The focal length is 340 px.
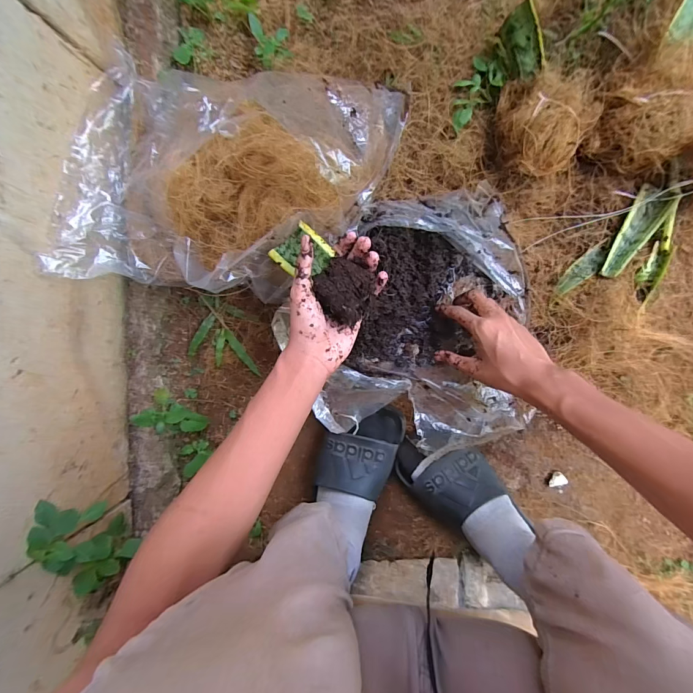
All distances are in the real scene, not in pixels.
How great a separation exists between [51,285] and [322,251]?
311mm

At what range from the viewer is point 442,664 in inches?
13.45

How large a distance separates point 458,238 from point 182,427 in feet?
1.645

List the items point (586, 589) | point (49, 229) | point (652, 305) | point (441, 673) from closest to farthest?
point (586, 589), point (441, 673), point (49, 229), point (652, 305)

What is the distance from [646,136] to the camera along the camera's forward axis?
0.389 m

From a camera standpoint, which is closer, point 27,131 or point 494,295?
point 27,131

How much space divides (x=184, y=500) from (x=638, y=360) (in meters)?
0.573

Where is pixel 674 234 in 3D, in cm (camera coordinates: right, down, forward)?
(43.5, -14.9, 45.3)

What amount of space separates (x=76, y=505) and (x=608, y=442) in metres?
0.625

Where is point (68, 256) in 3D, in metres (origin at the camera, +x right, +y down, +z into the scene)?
(-0.311, -0.100, 0.383)

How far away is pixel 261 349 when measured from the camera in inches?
21.06

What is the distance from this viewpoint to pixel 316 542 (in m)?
0.339

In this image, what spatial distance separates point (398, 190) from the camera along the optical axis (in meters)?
0.491

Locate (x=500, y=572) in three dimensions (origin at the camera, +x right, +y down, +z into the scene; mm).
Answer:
(188, 276, 418)

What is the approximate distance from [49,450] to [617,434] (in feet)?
2.003

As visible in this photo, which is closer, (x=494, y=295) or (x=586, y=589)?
(x=586, y=589)

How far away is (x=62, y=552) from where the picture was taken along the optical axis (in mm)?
401

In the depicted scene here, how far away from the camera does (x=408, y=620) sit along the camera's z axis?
1.291 feet

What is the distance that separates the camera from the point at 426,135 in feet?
1.563

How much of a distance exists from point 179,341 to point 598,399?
1.836ft

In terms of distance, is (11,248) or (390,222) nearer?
(11,248)

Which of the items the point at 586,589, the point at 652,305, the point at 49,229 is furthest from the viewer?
the point at 652,305

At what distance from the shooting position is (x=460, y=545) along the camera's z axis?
537 millimetres
